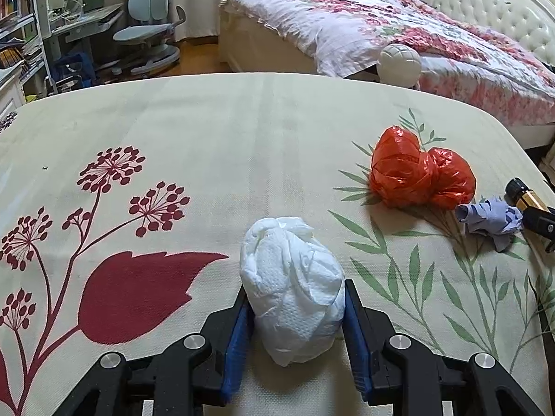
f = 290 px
Prompt: If the two vertical halves of the frame changed places, would the red plastic bag located at <407, 174> be found to the right of the centre line?
Options: no | yes
Response: no

Prompt: To get the red plastic bag located at <407, 174> out of the picture by the shortest sideways route, do I slide it left or right?
Options: right | left
Response: right

